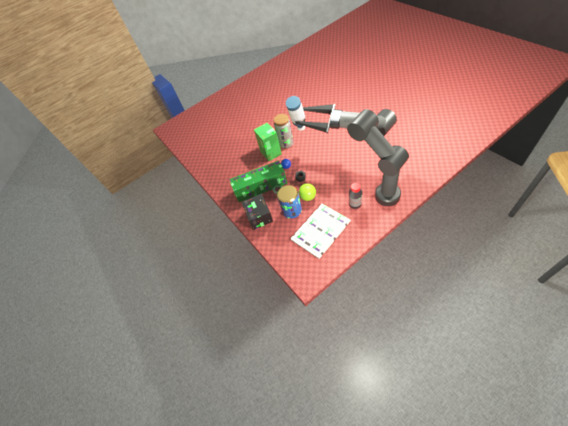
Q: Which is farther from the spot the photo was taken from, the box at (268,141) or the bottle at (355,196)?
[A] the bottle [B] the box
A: B
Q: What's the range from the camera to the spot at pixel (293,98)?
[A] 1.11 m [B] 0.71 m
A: A
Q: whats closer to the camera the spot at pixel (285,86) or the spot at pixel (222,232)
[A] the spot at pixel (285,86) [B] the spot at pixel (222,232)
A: A
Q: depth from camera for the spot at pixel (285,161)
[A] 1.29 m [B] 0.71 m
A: A
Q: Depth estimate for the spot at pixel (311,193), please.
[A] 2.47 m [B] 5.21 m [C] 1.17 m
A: C
